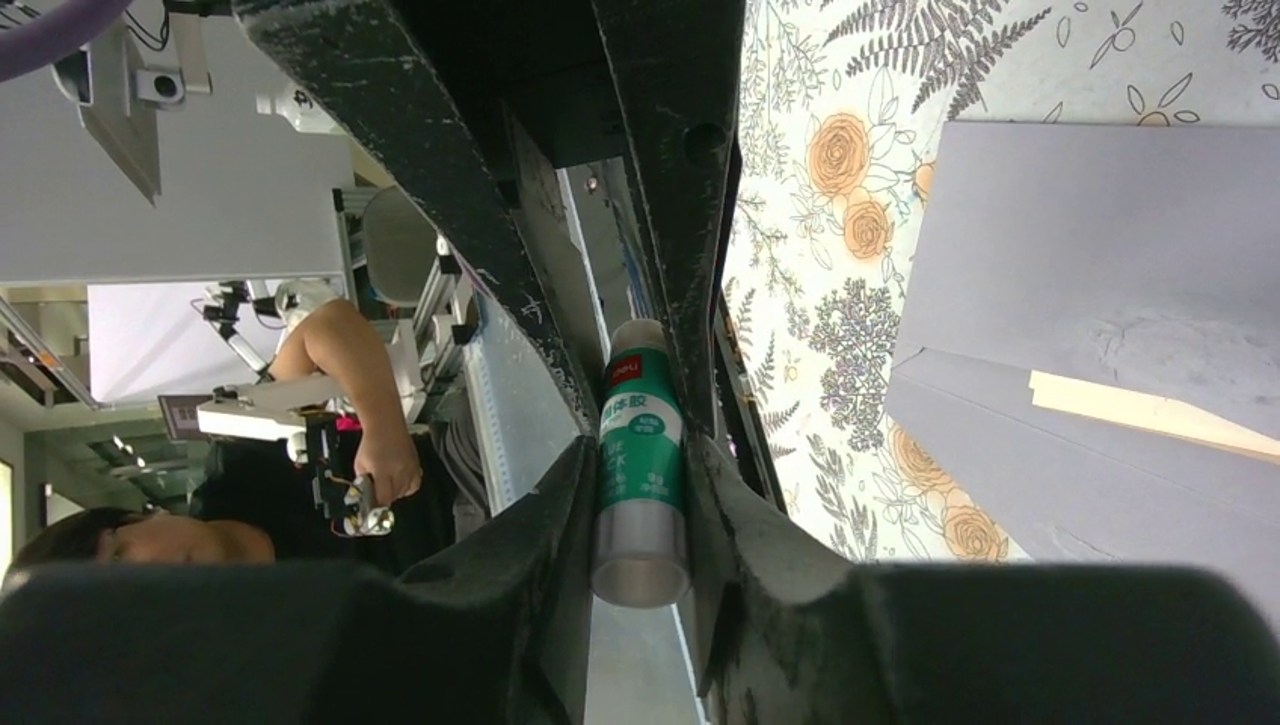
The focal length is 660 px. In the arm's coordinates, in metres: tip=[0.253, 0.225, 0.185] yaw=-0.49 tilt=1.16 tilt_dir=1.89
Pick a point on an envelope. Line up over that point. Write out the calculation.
Envelope: at (1095, 275)
Spot straight below the gripper: (1064, 369)
Offset right in the image ≈ 0.007 m
Offset up in the image ≈ 0.034 m
Image right, in the arm's axes = (cos(yaw), sin(yaw)) = (cos(-0.49), sin(-0.49)) = (0.882, -0.471)
Image up, in the arm's axes = (-sin(yaw), cos(yaw)) = (0.471, 0.882)
Move = offset right × image right + offset up × image up = 0.007 × (0.882, -0.471) + 0.034 × (0.471, 0.882) = (0.022, 0.027) m
Goal = tip + move = (0.253, 0.225) + (0.022, 0.027) = (0.275, 0.252) m
Distance to move = √(0.022² + 0.027²) = 0.035 m
Lined up already (within 0.02 m)? 0.035 ≥ 0.02, so no
